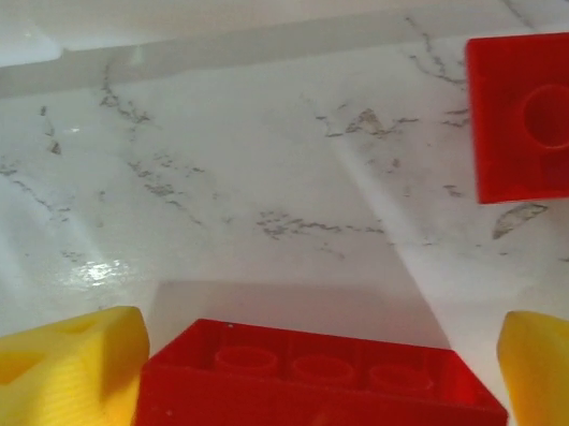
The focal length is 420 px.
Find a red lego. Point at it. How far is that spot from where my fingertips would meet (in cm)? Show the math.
Where the fingertips would meet: at (322, 330), depth ≈ 9.5 cm
Red lego: at (230, 392), depth ≈ 7.2 cm
Forward = object depth − fingertip depth = 7.2 − 9.5 = -2.3 cm
Right of the fingertips ≈ -1.6 cm
Down from the fingertips ≈ 0.3 cm
Straight-line distance = √(forward² + right² + down²) = √((-2.3)² + (-1.6)² + 0.3²) = 2.8 cm
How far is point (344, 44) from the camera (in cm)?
10.4
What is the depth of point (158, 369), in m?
0.072
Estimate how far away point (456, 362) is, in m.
0.094
